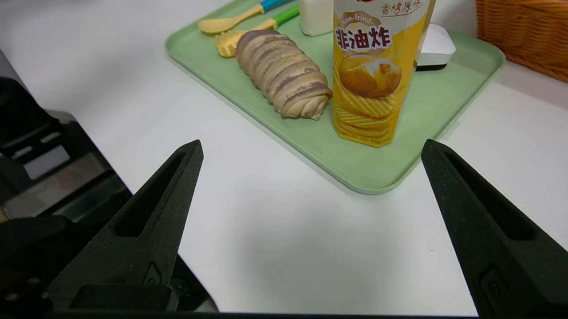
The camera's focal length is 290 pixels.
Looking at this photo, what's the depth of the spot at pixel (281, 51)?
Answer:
The camera is 31.9 cm from the spot at pixel (281, 51).
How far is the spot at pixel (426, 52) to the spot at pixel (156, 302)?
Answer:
It comes to 35.9 cm.
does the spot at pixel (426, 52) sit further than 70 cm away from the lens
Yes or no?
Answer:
no
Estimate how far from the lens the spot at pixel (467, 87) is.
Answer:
It's roughly 32.5 cm from the lens.
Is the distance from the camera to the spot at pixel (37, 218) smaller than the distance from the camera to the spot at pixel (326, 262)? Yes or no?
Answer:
no
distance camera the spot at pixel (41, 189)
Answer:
Looks like 42.3 cm.
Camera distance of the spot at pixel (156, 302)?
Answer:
Somewhere near 6.1 cm.
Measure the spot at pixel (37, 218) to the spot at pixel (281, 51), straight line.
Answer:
approx 29.6 cm
